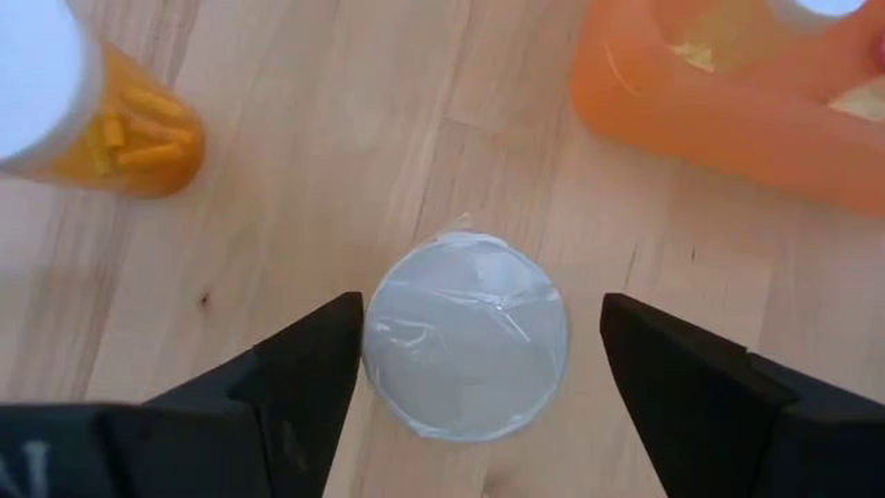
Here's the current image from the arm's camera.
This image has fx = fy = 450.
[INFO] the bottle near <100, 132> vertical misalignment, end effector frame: Up by 0.046 m
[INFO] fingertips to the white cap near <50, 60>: Left by 0.088 m / up by 0.060 m / back by 0.000 m
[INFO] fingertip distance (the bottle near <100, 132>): 0.098 m
